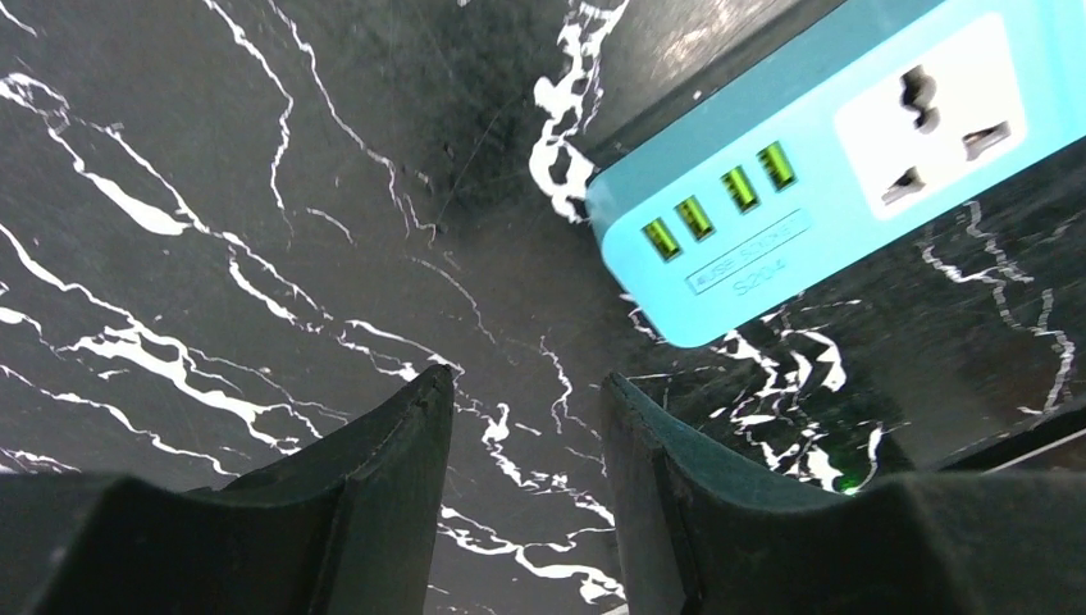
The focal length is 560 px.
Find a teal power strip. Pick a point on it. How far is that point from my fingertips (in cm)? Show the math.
Where the fingertips would meet: at (524, 378), depth ≈ 14.9 cm
Teal power strip: at (917, 96), depth ≈ 12.4 cm
Forward = object depth - fingertip depth = 12.4 - 14.9 = -2.5 cm
Right of the fingertips ≈ 9.0 cm
Down from the fingertips ≈ -6.7 cm
Distance = √(forward² + right² + down²) = √((-2.5)² + 9.0² + (-6.7)²) = 11.5 cm
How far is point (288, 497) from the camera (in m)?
0.06
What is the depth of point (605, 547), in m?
0.27
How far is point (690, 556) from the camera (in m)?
0.07
